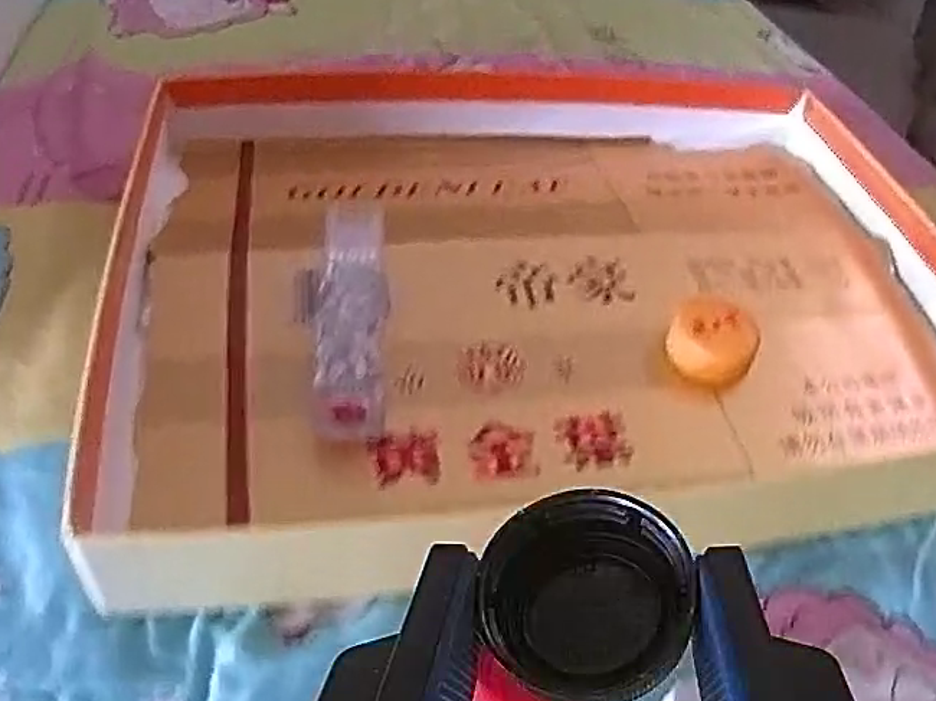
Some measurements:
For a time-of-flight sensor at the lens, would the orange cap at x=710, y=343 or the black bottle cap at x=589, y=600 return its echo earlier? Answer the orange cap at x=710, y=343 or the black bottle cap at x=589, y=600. the black bottle cap
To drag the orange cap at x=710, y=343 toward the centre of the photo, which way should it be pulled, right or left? left
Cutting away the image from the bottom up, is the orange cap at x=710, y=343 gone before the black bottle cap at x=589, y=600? no
